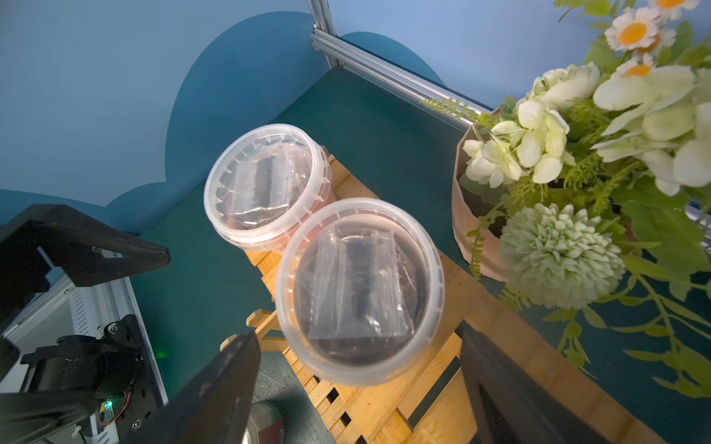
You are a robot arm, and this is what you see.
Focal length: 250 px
Question: How far must I translate sideways so my jaws align with the beige cloth bag at pixel (465,222)? No need to be exact.
Answer: right by 12 centimeters

Question: What's the forward offset of the beige cloth bag at pixel (465,222) from the fingertips along the tool axis? No need to be exact.
Answer: about 19 centimeters

